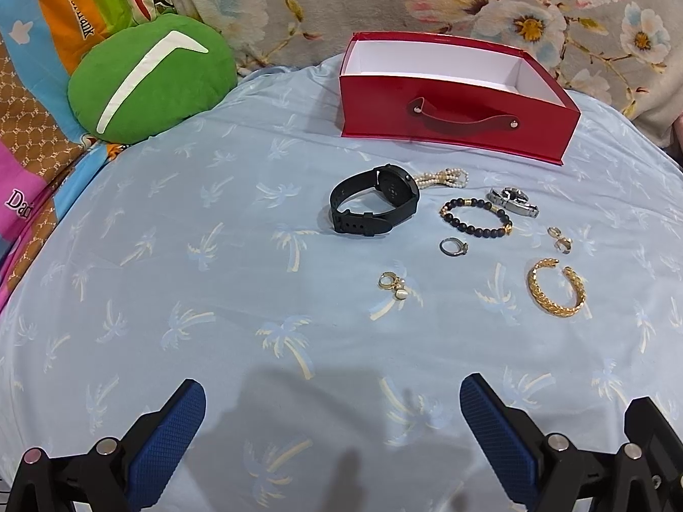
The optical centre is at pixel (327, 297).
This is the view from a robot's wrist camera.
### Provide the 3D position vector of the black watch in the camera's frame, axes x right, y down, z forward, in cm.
(5.7, -9.5, 26.6)

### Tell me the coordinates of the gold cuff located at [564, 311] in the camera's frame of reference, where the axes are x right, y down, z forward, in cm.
(19.4, 2.0, 20.4)

